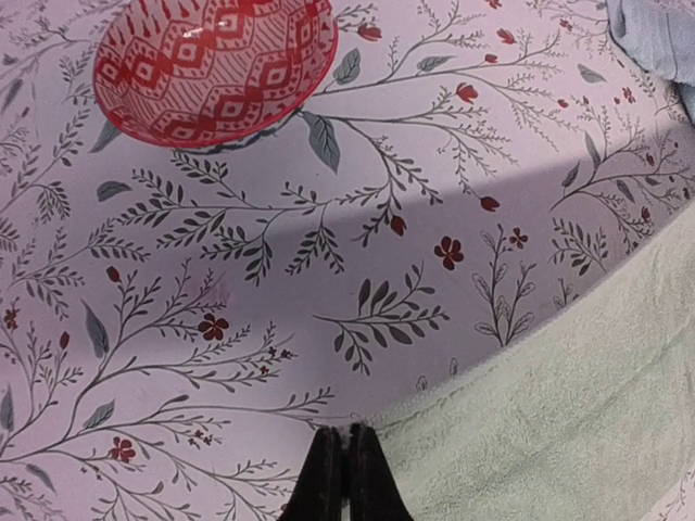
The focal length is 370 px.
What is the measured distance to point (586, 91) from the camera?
0.225 meters

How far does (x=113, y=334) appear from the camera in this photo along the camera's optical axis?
0.167 metres

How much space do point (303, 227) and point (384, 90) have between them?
96mm

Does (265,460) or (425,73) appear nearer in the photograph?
(265,460)

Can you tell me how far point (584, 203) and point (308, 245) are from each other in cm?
17.9

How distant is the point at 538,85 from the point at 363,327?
205 millimetres

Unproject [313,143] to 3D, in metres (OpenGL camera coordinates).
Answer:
(-0.017, 0.060, -0.194)

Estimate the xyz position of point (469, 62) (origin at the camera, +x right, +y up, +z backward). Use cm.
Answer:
(8.4, 12.9, -21.5)

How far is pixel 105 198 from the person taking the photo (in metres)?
0.178

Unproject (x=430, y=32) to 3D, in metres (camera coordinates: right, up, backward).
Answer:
(0.059, 0.152, -0.216)

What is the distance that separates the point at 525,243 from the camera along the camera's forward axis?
197 mm

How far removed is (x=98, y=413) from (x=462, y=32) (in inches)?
13.05

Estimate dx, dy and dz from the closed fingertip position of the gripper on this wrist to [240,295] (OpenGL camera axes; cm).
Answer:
(-5.1, 3.2, -8.4)

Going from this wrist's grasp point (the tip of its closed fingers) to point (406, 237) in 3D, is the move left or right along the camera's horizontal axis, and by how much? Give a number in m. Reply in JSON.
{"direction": "right", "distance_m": 0.032}

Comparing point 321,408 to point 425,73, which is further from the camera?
point 425,73

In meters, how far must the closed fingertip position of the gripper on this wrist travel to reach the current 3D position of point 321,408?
0.083

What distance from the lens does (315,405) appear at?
17.2 centimetres

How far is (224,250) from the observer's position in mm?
180

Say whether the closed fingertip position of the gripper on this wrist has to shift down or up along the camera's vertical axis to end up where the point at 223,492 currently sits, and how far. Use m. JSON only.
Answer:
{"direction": "down", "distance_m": 0.072}

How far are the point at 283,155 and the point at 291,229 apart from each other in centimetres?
4.1

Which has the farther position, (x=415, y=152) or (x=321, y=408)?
(x=415, y=152)

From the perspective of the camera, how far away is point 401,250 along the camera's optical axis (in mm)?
189

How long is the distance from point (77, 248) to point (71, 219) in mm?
18

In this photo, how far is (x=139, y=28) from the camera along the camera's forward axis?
15.0 centimetres

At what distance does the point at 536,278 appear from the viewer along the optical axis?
195 millimetres
